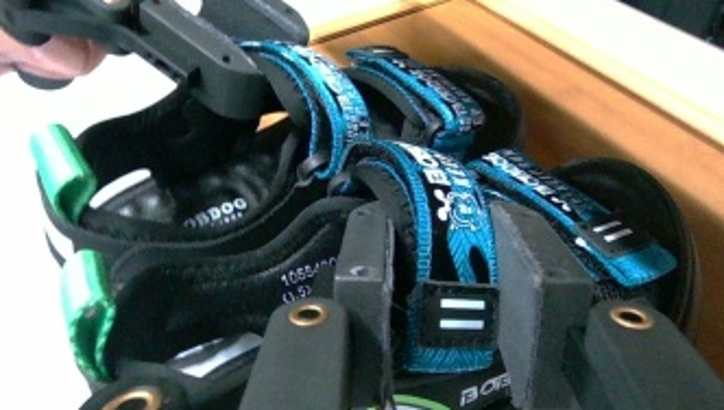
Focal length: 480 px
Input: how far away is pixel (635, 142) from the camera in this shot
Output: 10.1 in
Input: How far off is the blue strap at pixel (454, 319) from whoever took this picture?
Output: 3.4 in
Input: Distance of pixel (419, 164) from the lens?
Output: 4.1 in
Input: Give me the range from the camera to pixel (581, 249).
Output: 4.4 in
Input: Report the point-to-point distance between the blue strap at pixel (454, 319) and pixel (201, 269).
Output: 2.6 in
